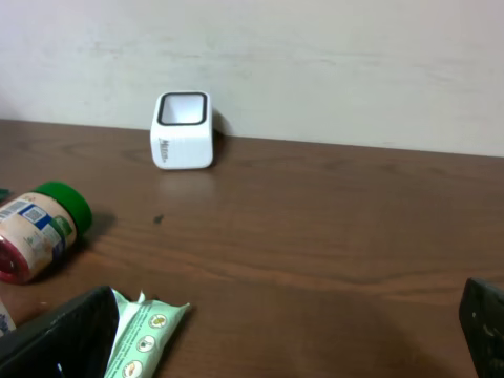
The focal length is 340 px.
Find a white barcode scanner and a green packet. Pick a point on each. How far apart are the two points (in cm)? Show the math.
White barcode scanner: pixel (182, 129), depth ≈ 48.8 cm
Green packet: pixel (149, 318), depth ≈ 25.5 cm
Gap in the image plane ≈ 18.7 cm
Depth gap = 48.8 − 25.5 = 23.3 cm
Total distance = √(gap in the image plane² + depth gap²) = √(18.7² + 23.3²) = 29.9 cm
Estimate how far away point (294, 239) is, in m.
0.382
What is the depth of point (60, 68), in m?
0.616
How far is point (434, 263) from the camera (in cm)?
35.4
